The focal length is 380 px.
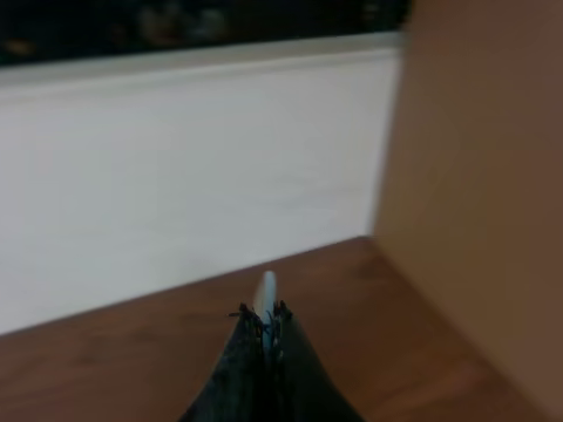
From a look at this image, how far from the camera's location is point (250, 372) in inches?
2.78

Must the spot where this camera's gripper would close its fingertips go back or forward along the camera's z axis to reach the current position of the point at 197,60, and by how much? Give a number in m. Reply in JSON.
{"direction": "forward", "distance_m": 0.397}

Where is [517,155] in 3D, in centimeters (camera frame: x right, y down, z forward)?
(28.1, -6.6, 46.8)

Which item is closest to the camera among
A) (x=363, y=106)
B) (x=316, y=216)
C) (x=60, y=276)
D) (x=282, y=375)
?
(x=282, y=375)

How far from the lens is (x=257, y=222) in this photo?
65.8 cm

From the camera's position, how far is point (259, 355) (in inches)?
3.01

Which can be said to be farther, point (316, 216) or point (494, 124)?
point (316, 216)

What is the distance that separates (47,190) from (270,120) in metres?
0.322

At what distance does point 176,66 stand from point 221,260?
0.333m

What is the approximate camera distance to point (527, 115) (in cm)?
44.9

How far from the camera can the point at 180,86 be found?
0.487 meters

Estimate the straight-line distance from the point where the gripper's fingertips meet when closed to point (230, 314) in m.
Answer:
0.544

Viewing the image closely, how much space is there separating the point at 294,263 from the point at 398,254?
19.0cm

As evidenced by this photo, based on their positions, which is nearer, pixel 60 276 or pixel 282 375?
pixel 282 375

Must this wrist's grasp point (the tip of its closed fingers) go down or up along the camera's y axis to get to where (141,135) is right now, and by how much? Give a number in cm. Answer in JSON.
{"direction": "up", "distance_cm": 13.5}

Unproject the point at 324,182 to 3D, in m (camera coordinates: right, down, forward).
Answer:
(0.074, -0.050, 0.675)

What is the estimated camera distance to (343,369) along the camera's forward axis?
0.544 metres

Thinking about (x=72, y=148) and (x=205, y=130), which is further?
(x=205, y=130)

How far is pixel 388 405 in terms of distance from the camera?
50.6cm

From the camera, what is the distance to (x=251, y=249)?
2.247 ft

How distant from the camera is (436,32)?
537mm

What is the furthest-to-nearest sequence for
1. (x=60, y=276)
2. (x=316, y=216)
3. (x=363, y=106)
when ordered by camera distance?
(x=316, y=216)
(x=363, y=106)
(x=60, y=276)

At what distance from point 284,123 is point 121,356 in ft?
1.393

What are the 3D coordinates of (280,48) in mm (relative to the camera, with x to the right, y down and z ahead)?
(-2, -229, 536)

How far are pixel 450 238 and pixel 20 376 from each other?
65.9 cm

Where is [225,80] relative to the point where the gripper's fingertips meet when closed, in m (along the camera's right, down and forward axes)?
(-0.070, -0.211, 0.415)

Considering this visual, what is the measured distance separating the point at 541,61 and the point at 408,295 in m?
0.394
